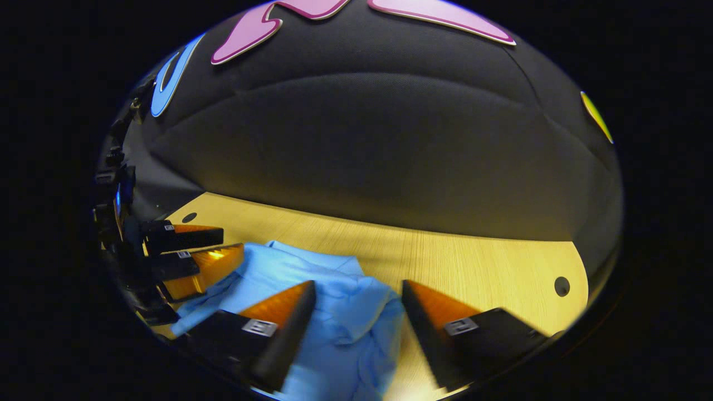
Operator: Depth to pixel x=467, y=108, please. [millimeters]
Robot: 117
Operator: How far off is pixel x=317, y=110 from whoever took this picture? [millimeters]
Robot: 160
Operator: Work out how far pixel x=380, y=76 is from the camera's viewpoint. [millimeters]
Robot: 118
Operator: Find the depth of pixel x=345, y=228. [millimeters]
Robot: 292
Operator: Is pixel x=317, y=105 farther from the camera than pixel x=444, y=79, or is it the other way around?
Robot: pixel x=317, y=105
